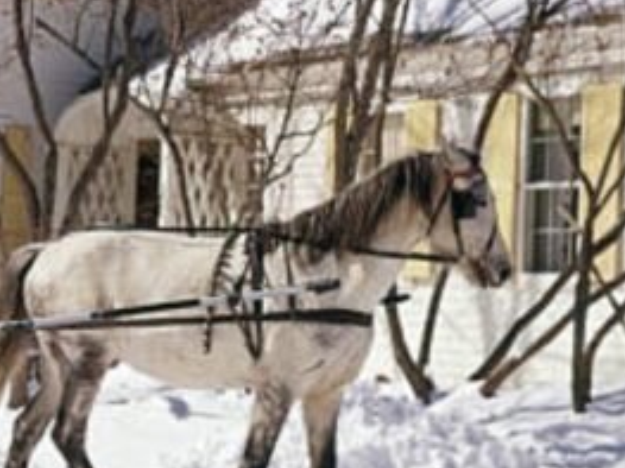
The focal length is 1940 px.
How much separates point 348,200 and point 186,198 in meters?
7.29

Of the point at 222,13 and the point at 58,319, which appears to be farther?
the point at 222,13

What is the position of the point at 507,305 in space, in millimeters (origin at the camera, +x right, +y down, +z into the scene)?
(1853, 681, 18722)

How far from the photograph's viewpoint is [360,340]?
28.1 ft

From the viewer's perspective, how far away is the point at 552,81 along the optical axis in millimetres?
17822

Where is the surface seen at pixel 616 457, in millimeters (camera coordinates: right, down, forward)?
(1976, 1457, 12845)

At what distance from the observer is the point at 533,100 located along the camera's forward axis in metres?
17.5

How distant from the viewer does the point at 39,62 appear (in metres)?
24.1

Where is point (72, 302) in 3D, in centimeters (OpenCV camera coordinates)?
(-115, 33, 927)

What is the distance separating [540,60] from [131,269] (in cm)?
865

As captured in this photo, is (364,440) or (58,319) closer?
(58,319)

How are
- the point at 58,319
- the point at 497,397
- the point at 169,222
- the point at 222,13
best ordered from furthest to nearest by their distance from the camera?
the point at 169,222, the point at 222,13, the point at 497,397, the point at 58,319

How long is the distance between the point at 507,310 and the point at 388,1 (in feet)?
16.1

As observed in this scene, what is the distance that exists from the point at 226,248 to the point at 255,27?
8749 mm

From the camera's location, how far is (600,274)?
16875 mm

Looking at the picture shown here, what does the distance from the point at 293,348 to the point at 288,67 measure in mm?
8921

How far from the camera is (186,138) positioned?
18713mm

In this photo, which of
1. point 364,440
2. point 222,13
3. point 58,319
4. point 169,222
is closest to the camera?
point 58,319

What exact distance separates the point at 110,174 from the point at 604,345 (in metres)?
6.87

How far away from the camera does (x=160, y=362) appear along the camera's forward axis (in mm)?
8965

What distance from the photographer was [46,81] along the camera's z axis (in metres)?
24.3

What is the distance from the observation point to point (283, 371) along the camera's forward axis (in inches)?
336

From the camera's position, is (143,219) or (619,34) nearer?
(619,34)
